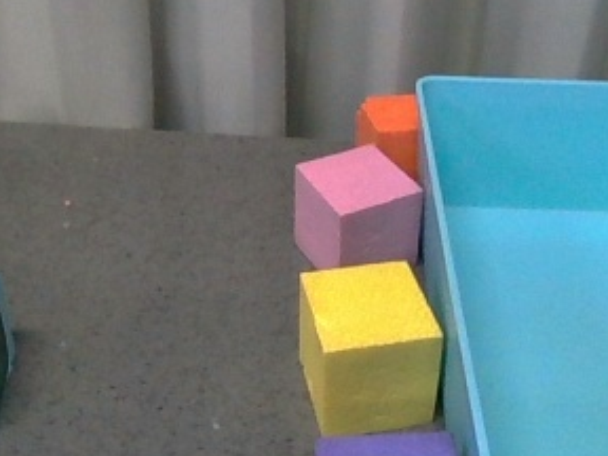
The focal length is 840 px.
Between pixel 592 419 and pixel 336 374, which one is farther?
pixel 592 419

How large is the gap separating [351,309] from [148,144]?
31.4 cm

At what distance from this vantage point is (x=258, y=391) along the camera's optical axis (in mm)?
473

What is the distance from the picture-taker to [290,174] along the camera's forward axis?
654 mm

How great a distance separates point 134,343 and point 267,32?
0.273 meters

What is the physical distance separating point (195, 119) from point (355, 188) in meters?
0.250

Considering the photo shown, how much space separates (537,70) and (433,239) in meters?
0.290

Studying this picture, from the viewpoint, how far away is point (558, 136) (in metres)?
0.584

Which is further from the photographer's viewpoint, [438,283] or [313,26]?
[313,26]

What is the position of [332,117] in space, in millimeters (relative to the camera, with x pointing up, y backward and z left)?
(98, -734, -25)

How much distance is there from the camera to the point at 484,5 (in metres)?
0.696

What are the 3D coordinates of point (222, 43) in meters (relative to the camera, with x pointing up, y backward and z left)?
(0.148, -0.659, 0.065)

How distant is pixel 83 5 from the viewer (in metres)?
0.630

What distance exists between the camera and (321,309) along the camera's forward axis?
42.7 cm

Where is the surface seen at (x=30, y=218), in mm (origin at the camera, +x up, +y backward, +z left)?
(7, -596, 196)

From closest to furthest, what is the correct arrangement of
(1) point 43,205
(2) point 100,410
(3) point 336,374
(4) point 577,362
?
1. (3) point 336,374
2. (2) point 100,410
3. (4) point 577,362
4. (1) point 43,205

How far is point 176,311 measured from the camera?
523 millimetres

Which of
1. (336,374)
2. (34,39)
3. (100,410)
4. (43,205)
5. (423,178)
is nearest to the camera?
(336,374)

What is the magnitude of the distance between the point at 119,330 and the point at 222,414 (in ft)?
0.300

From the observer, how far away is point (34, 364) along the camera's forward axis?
485mm

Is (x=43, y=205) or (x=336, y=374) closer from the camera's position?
(x=336, y=374)

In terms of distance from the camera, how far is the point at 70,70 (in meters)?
0.665

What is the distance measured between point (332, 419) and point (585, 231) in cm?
26.4
